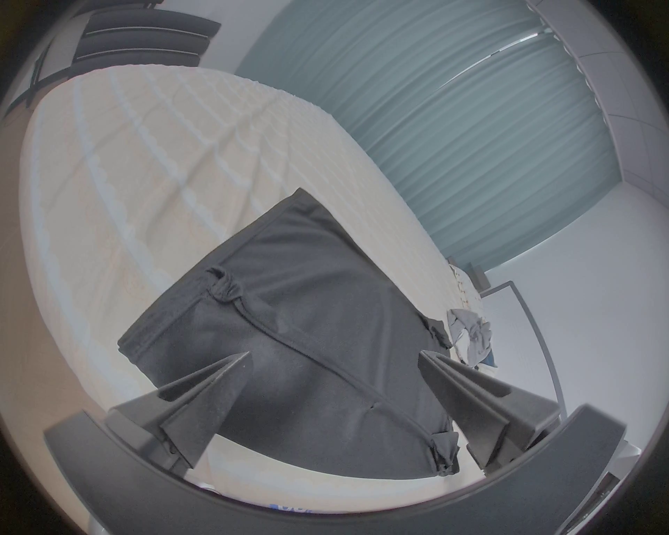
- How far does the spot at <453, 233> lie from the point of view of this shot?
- 58.8 in, roughly.
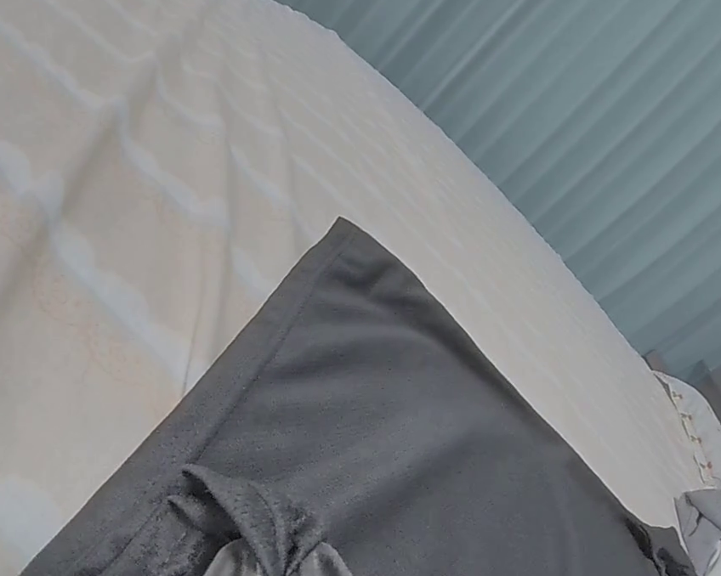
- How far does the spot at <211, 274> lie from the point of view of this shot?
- 7.3 in, roughly.
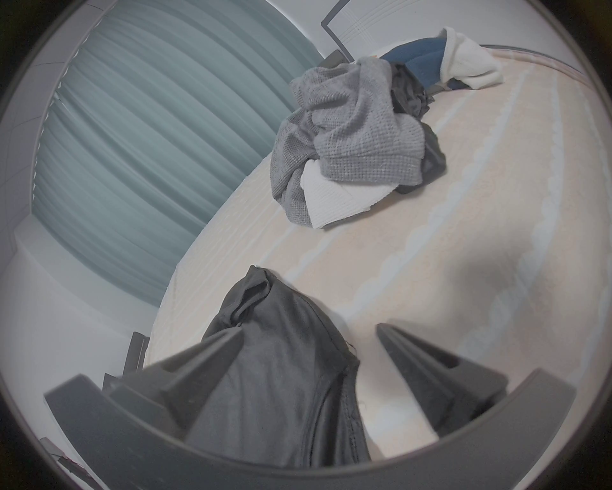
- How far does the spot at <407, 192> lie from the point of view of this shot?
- 5.6 in, roughly.
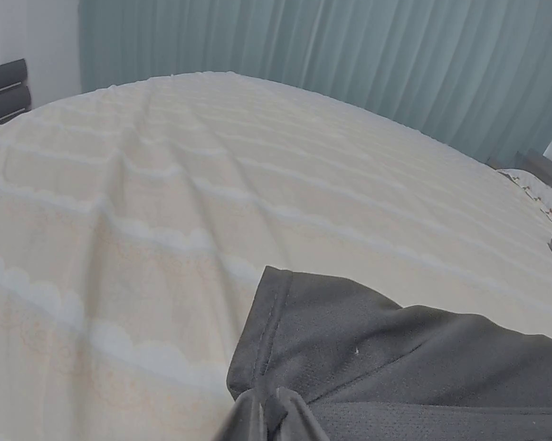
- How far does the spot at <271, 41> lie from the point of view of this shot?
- 50.0 in, roughly.
